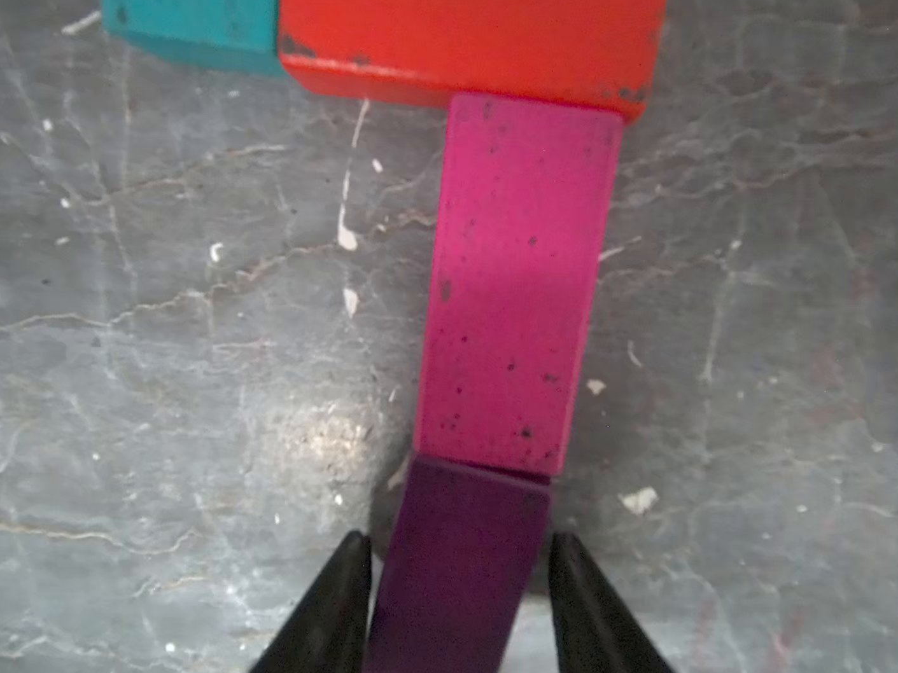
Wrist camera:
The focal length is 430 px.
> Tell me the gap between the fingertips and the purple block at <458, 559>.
0.011 meters
